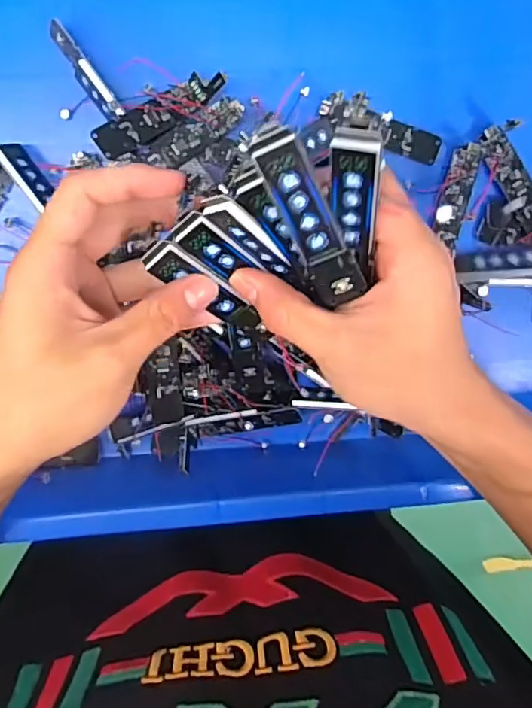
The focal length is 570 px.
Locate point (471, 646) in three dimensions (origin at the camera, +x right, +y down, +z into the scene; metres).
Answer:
(0.105, 0.150, 0.303)

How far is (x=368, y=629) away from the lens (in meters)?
0.311

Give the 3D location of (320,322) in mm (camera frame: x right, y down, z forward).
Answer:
(23, -14, 235)

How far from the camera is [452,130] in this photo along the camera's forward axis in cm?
35.9

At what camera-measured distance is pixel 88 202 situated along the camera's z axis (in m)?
0.226

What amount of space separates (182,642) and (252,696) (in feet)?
0.171

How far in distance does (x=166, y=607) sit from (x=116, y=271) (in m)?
0.200

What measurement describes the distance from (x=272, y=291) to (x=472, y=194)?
0.638ft

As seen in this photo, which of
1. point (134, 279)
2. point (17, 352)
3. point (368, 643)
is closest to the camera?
point (17, 352)

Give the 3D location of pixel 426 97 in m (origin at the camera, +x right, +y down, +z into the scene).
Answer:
(0.105, -0.168, 0.359)

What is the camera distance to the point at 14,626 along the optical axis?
15.29 inches

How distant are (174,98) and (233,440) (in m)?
0.223

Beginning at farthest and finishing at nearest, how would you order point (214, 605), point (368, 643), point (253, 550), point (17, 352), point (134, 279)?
point (253, 550) → point (214, 605) → point (368, 643) → point (134, 279) → point (17, 352)

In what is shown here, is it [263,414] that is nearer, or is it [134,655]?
[134,655]

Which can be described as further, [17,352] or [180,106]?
[180,106]

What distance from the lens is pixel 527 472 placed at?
0.890ft

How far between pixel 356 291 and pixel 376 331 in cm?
2.0

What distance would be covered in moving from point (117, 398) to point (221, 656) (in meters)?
0.152

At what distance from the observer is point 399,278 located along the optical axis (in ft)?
0.720

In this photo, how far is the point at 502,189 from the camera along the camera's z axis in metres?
0.360

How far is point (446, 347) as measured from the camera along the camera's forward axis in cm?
24.1

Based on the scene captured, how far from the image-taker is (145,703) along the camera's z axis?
0.272 metres
